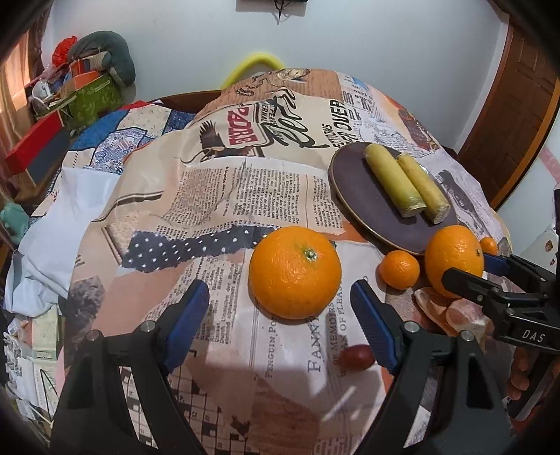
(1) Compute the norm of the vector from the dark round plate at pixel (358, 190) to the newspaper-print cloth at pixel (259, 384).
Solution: I get 215 mm.
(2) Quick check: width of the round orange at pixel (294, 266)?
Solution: It's about 59 mm across.
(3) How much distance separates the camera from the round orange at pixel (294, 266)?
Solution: That's 123 mm.
